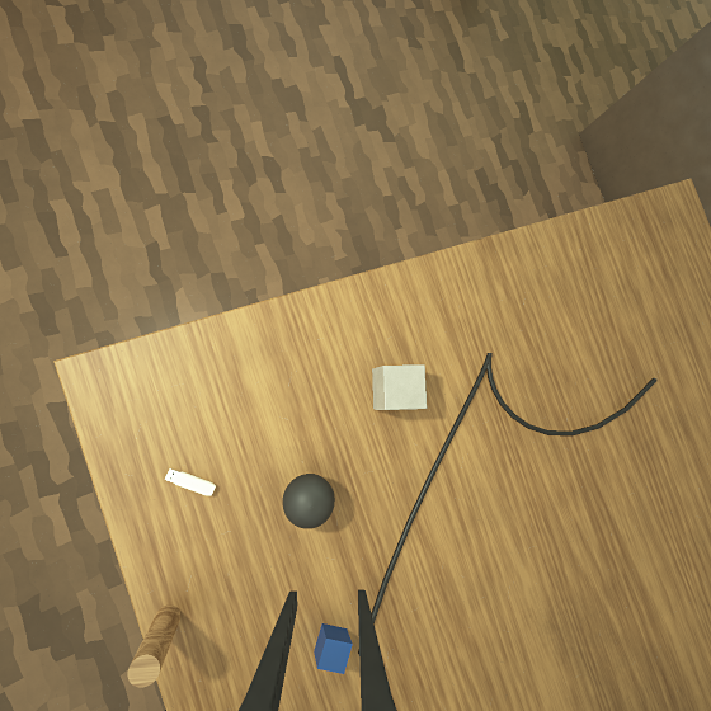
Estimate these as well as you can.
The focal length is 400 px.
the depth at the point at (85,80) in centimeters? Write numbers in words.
one hundred twenty-five centimetres
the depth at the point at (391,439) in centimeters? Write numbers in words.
forty-nine centimetres
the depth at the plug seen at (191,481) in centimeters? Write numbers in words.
forty-three centimetres
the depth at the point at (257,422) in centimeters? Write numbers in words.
forty-six centimetres
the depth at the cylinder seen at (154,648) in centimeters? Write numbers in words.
thirty-five centimetres
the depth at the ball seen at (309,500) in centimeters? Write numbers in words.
forty-one centimetres
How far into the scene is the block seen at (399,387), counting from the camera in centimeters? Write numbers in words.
forty-five centimetres
